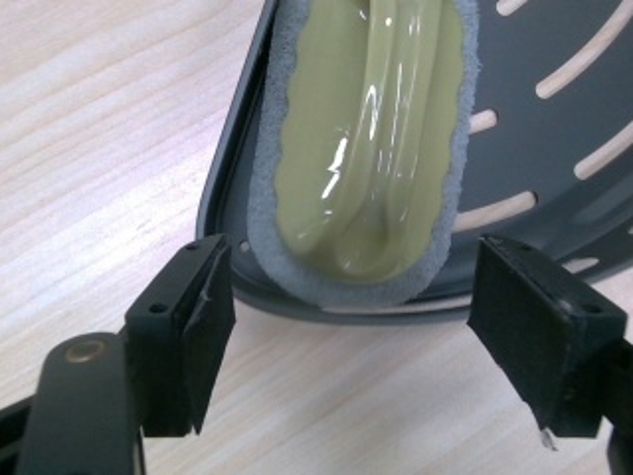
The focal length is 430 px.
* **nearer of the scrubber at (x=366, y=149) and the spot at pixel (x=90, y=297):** scrubber at (x=366, y=149)
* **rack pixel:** (x=604, y=129)
